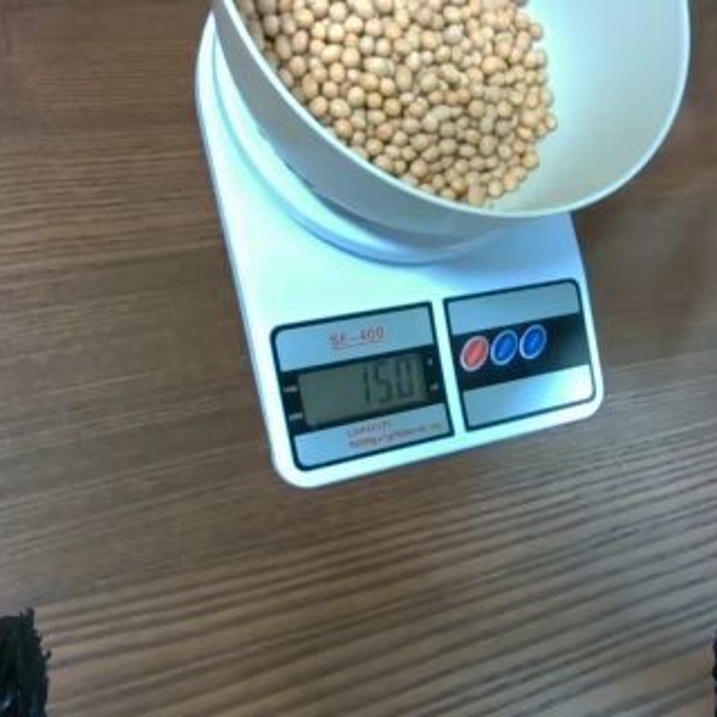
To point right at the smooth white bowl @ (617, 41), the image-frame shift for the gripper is up.
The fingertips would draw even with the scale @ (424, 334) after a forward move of 0.205 metres.
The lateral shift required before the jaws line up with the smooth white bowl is 0.083 metres right.
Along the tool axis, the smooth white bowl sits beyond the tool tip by 0.238 metres.
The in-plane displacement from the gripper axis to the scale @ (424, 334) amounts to 0.010 metres right and 0.032 metres down.
